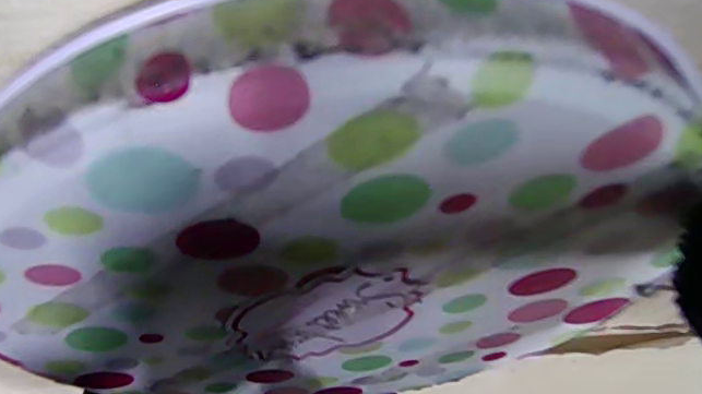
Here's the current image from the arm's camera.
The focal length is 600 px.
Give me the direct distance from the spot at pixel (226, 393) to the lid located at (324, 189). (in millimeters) Close to 72 millimeters.
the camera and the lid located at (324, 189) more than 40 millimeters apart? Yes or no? yes
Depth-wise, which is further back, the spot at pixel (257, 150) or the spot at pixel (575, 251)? The spot at pixel (575, 251) is farther.
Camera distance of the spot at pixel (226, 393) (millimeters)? Depth: 120 millimeters.
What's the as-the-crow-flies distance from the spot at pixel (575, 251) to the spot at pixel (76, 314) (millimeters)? ~72 millimeters
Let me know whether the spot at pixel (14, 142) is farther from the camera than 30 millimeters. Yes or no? yes
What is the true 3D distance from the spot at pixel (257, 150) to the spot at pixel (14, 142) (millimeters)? Straight line: 25 millimeters.
